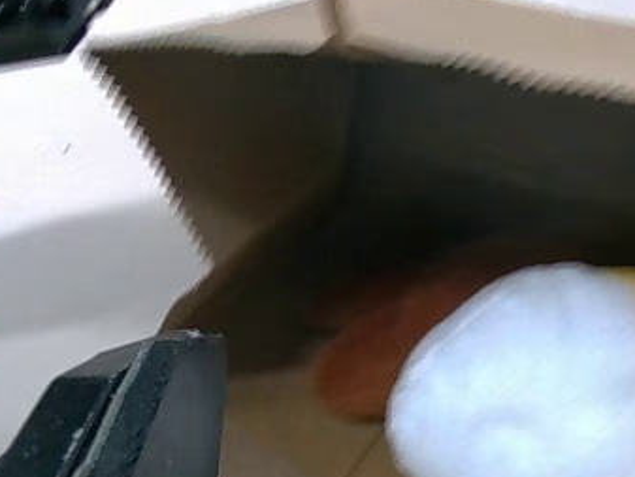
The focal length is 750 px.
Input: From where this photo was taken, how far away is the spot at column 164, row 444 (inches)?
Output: approx. 2.8 in
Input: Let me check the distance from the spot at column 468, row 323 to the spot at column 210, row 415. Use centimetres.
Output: approx. 8.9 cm
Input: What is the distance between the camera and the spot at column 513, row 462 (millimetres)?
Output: approx. 148 mm
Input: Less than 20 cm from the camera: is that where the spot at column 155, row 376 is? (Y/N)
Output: Y
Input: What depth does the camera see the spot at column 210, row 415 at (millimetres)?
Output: approx. 90 mm
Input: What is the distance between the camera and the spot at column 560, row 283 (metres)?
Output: approx. 0.167 m
